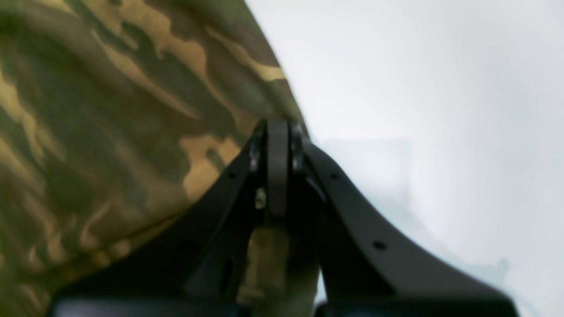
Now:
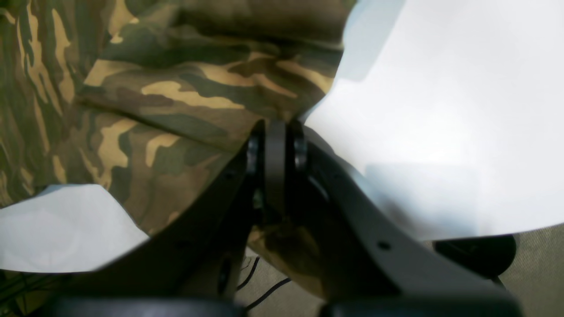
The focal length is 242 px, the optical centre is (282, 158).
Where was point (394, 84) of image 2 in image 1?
out of view
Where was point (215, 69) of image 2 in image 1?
out of view
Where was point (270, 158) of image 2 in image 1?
moved
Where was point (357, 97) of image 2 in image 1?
out of view
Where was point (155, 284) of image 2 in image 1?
on the gripper
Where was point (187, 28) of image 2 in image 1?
out of view
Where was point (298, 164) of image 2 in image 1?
on the gripper
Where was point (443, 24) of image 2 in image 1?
out of view
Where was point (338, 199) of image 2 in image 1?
on the gripper
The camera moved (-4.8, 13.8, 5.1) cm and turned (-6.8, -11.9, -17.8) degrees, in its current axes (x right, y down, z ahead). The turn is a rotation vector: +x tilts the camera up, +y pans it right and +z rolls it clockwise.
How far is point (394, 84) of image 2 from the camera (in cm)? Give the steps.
Match in image 1: out of view, so can't triangulate
Estimated depth ≈ 10.0 cm
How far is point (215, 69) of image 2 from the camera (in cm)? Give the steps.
Match in image 1: out of view, so can't triangulate
Estimated depth ≈ 12.0 cm
